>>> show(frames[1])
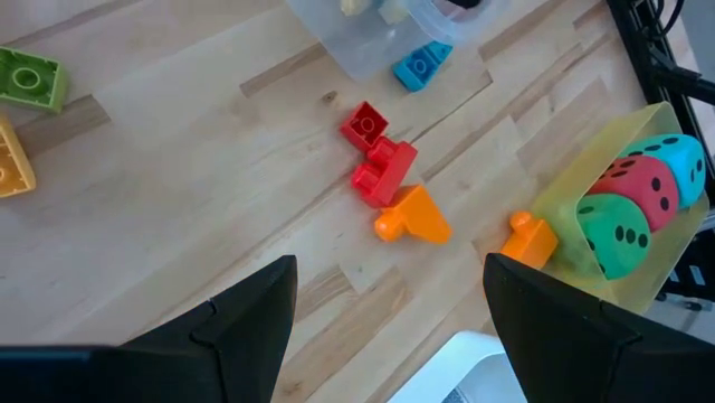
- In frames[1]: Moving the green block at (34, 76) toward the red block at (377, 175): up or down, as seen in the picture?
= down
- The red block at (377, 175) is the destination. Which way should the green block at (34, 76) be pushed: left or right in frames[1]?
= right
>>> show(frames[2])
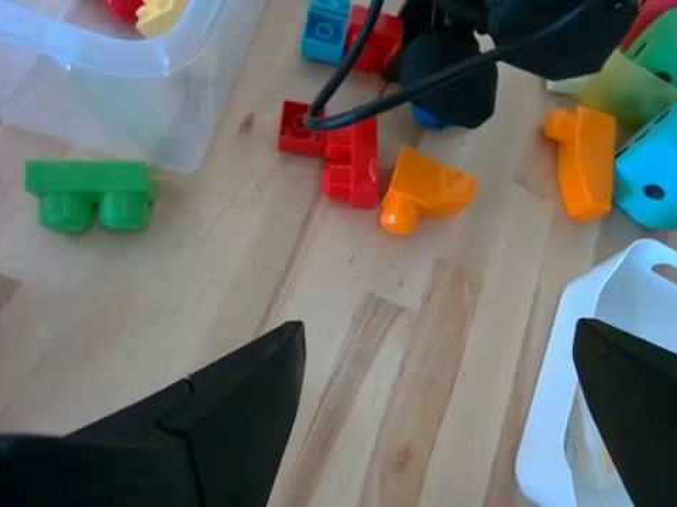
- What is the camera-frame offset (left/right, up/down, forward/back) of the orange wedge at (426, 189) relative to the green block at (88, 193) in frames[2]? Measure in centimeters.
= 21.0 to the right, then 1.1 up, then 5.8 forward
